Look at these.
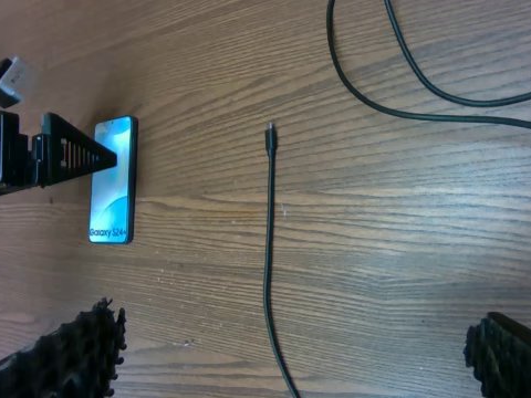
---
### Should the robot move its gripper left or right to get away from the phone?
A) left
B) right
B

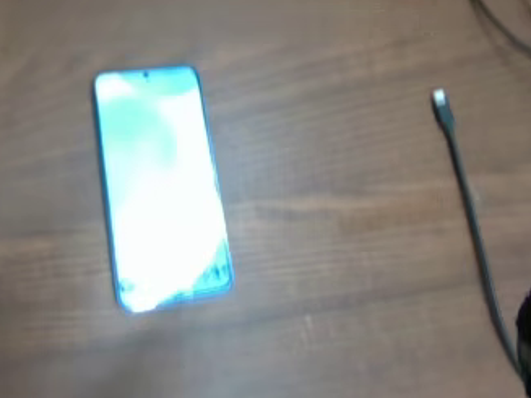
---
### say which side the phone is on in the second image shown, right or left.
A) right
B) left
B

